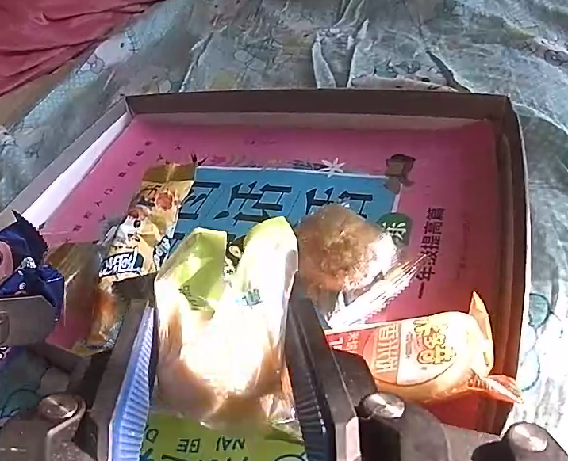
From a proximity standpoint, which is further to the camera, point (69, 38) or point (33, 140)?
point (69, 38)

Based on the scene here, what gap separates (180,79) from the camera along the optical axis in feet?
1.49

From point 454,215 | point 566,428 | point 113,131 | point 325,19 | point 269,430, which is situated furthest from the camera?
point 325,19

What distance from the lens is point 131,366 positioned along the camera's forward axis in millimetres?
91

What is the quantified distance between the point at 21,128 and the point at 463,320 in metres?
0.46

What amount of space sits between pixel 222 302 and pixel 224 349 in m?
0.01

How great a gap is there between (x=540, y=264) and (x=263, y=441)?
0.577ft

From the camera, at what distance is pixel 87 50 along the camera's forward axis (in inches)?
26.94

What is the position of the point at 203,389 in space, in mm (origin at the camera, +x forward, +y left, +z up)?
(104, 17, -36)

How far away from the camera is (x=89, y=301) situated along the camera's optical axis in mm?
230

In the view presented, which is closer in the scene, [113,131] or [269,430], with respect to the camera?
[269,430]

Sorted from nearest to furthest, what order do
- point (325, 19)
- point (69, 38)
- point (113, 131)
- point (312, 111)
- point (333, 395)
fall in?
point (333, 395)
point (312, 111)
point (113, 131)
point (325, 19)
point (69, 38)

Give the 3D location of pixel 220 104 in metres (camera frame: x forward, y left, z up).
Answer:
(0.361, 0.047, 0.096)

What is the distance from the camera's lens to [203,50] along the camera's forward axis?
0.50m

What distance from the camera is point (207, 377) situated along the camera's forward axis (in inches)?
4.09

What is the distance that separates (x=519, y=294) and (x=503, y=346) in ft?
0.08

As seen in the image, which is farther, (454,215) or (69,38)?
(69,38)

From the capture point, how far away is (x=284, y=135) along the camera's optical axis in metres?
0.34

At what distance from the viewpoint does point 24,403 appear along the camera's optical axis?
0.21 meters

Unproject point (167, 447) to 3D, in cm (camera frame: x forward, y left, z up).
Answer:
(11.2, 2.8, -5.6)

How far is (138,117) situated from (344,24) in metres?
0.27

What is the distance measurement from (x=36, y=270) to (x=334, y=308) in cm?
11.6

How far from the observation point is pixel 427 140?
303mm
